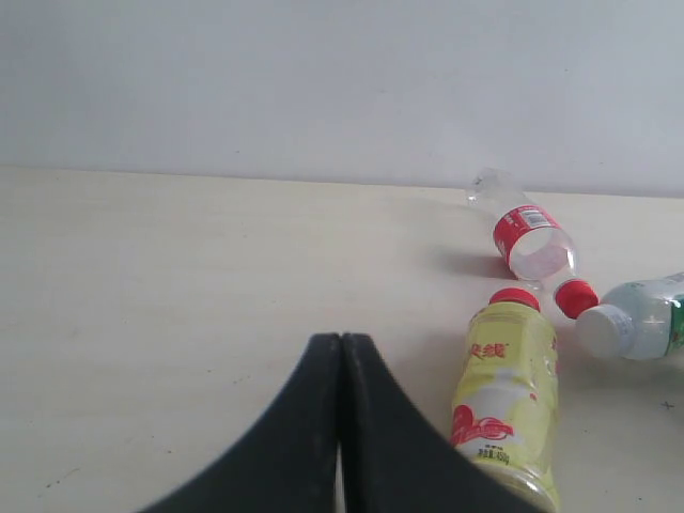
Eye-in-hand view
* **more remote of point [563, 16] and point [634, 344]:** point [563, 16]
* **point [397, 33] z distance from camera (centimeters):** 61.4
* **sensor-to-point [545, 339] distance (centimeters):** 36.6
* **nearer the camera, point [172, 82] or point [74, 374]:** point [74, 374]
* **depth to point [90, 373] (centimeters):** 37.2
